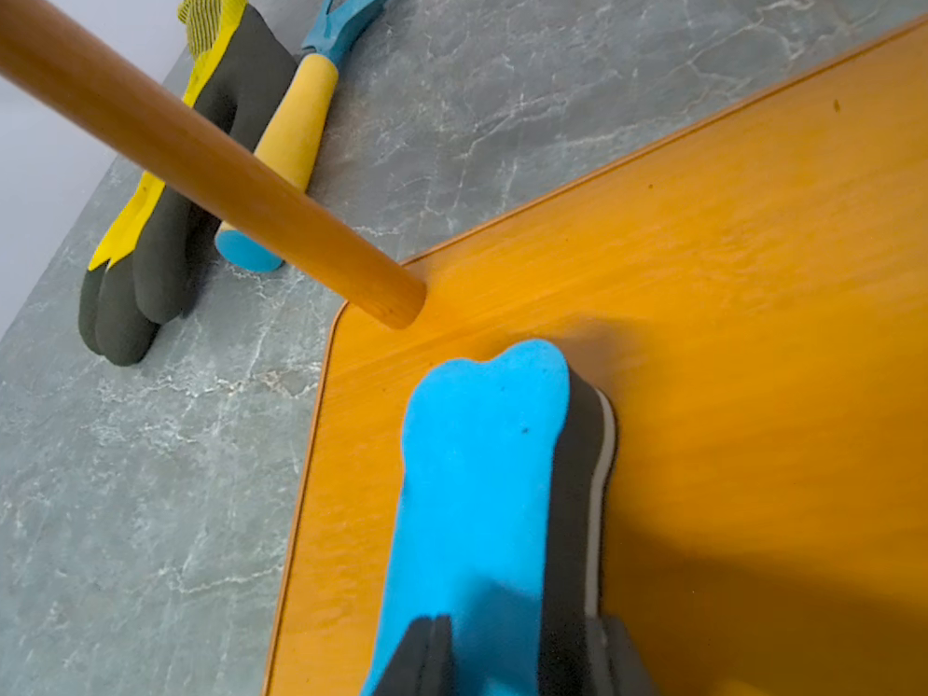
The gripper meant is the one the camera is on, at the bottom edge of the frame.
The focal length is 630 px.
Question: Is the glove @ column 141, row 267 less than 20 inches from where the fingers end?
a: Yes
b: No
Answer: a: Yes

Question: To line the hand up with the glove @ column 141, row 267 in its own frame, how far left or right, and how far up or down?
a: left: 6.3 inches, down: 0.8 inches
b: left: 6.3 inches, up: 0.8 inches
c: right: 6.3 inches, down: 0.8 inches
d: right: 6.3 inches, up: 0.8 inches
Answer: a: left: 6.3 inches, down: 0.8 inches

